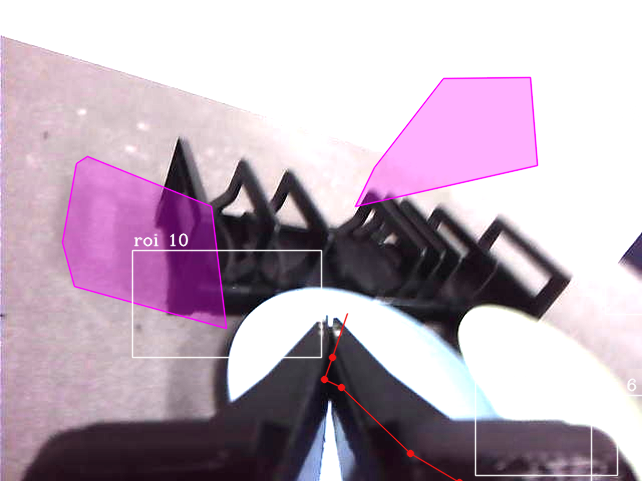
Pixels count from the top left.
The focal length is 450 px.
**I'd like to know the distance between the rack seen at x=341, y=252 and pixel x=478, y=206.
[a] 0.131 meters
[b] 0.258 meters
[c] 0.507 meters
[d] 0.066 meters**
[c]

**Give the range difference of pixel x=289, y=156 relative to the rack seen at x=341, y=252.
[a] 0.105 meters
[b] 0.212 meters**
[b]

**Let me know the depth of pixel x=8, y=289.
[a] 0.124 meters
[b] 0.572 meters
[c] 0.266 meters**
[c]

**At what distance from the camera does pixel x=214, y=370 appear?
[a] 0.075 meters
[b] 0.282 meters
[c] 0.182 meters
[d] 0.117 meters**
[b]

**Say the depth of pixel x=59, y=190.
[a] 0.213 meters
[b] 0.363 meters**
[b]

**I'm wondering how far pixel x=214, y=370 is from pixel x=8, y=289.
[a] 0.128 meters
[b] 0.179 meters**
[a]

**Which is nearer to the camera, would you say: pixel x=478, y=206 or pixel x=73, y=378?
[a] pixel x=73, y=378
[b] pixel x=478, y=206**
[a]

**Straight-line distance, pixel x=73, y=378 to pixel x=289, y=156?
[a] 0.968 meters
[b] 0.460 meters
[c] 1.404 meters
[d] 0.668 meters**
[b]

